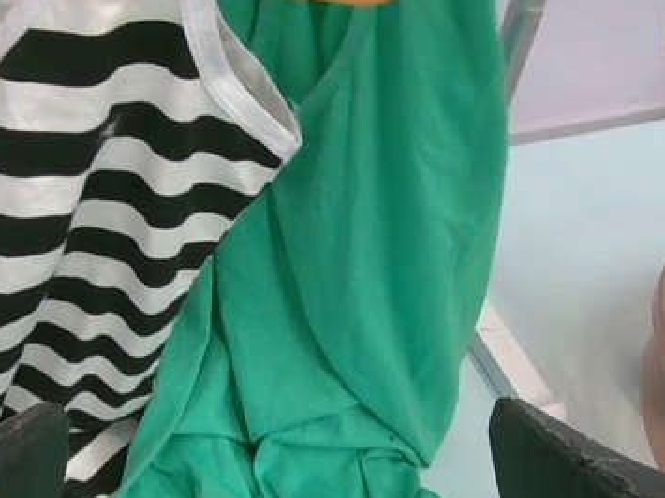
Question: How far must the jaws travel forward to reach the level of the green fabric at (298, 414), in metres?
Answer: about 0.18m

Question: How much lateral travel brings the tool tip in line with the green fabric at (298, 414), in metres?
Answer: 0.01m to the right

